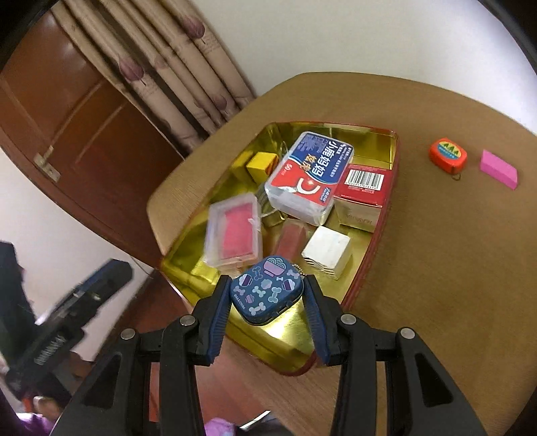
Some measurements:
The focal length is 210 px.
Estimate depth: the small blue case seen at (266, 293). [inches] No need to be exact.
4

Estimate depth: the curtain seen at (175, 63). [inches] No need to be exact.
25

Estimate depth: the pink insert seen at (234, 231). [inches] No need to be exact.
8

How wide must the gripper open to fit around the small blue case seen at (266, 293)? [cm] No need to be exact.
4

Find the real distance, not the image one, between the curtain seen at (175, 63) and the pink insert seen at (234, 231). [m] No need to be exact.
0.91

